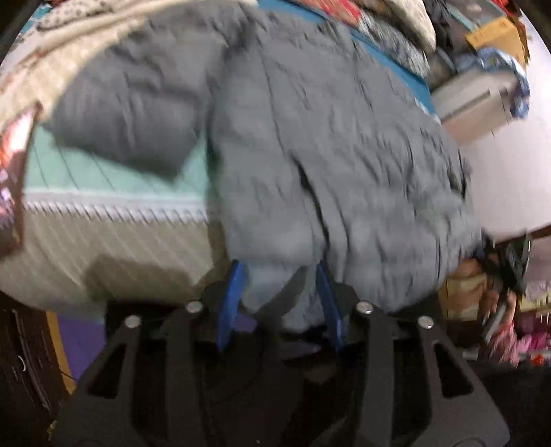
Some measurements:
**Question:** Please report the distance between the lens and pixel column 132, row 77. Tell me briefly.
**Answer:** 12.9 centimeters, roughly.

**Question:** Give the depth of pixel column 196, row 197 relative to the camera. Answer in a sentence.
**Answer:** It's roughly 18.2 centimeters from the lens.

**Question:** Which has more distance from the camera: pixel column 193, row 148 or pixel column 149, row 218? Answer in a sentence.
**Answer:** Pixel column 193, row 148 is farther.

**Question:** So how far away from us is pixel column 386, row 102 in this picture? Tell me briefly.
**Answer:** Around 32.3 centimeters.

**Question:** I need to know if pixel column 371, row 98 is closer than 20 centimeters to the camera. Return a boolean.
**Answer:** False

**Question:** camera to pixel column 388, row 338 distance pls
Tell me briefly.
**Answer:** Roughly 5.6 centimeters from the viewpoint.

